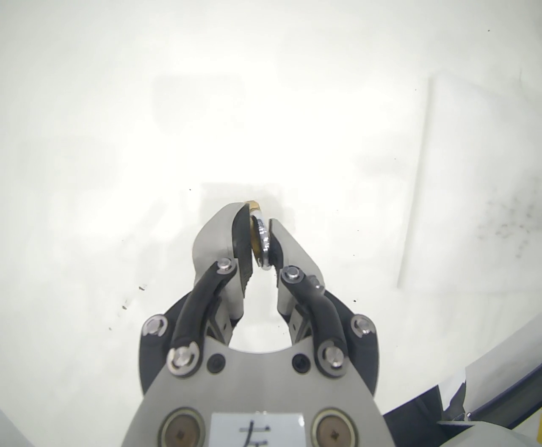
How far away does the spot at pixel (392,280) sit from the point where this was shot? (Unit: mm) About 191 mm.
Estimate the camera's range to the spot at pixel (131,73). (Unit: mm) Its depth is about 142 mm.
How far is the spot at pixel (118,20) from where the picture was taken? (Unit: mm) Its depth is about 135 mm.
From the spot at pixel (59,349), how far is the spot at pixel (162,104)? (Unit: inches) It comes to 9 in.
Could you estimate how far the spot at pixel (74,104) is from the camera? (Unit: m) The depth is 0.14 m.
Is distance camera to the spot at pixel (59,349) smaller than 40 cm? yes
